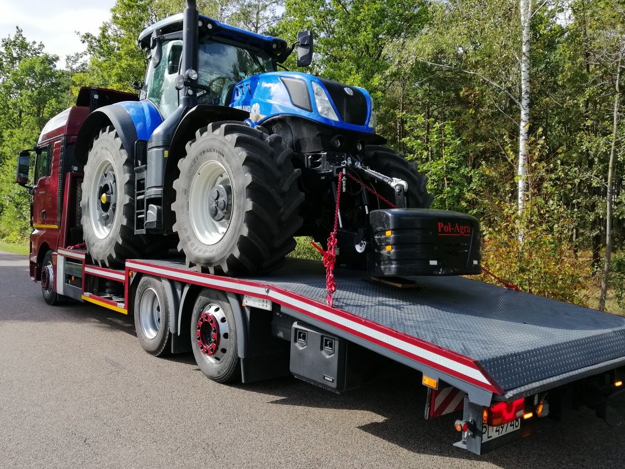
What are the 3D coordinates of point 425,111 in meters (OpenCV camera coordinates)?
(4.33, -4.70, 20.39)

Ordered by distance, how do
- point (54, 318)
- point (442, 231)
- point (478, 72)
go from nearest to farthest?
point (442, 231)
point (54, 318)
point (478, 72)

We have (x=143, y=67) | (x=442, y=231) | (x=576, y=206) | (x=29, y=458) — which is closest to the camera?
(x=29, y=458)

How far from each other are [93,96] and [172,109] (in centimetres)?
217

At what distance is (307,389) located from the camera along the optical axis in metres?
4.88

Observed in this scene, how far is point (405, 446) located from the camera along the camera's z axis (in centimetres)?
369

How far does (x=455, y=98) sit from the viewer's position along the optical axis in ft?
64.2

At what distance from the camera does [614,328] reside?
12.5 feet

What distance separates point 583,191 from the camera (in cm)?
1781

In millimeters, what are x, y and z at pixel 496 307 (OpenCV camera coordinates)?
(1469, 581, 4270)

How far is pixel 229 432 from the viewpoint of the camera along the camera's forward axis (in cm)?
385

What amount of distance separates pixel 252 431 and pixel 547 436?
2.13m

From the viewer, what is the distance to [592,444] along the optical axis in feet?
12.3

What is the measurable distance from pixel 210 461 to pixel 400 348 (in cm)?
140

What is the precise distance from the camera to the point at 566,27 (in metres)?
14.2

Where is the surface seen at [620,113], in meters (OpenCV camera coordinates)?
(7.20, -2.84, 12.42)

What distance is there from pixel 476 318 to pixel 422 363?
0.95 m

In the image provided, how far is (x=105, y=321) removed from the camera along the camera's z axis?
7.63m

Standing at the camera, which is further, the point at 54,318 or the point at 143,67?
the point at 143,67

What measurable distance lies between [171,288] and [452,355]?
3.39 meters

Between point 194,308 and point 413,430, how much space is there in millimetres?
2379

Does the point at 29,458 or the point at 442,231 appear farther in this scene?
the point at 442,231

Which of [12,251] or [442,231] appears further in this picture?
[12,251]
